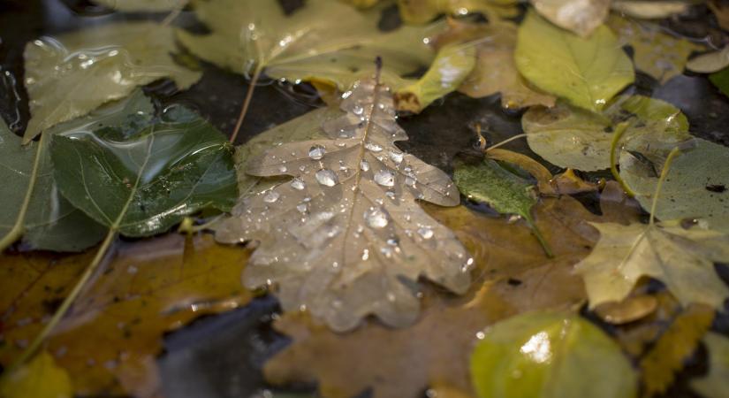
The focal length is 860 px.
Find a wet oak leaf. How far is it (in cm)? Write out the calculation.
Pixel: (349, 219)
Opposite edges: (324, 124), (388, 324)
Size in the image = sqrt((388 - 324)**2 + (324 - 124)**2) = 210 px
Real size ~ 6.4 cm
Depth = focal length * real size / size in the image = 860 * 6.4 / 210 = 26.2 cm
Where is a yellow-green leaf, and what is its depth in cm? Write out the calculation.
Pixel: (573, 63)
Opposite edges: (517, 41), (628, 84)
Size in the image = sqrt((628 - 517)**2 + (84 - 41)**2) = 119 px
Real size ~ 4.7 cm
Depth = focal length * real size / size in the image = 860 * 4.7 / 119 = 34.0 cm
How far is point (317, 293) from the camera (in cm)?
24.4
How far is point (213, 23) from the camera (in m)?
0.360
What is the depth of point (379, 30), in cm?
35.8
